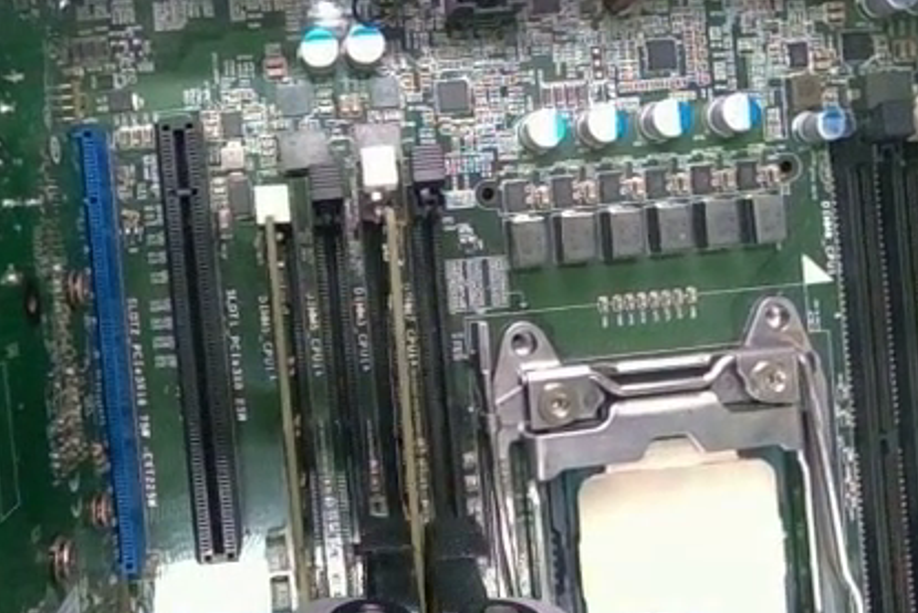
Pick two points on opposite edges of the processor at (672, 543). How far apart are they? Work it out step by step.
Real size ≈ 4.4 cm
Edge pixels: (579, 548), (783, 539)
Apparent size = sqrt((783 - 579)^2 + (548 - 539)^2) = 204 px
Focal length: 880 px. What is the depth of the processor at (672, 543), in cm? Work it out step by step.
Depth = focal length * real size / apparent size = 880 * 4.4 / 204 = 19.0 cm
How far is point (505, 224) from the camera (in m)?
0.19
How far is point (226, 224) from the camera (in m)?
0.18
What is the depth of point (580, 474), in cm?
18.4
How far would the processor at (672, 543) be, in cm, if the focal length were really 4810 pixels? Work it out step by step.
Depth = focal length * real size / apparent size = 4810 * 4.4 / 204 = 103.7 cm
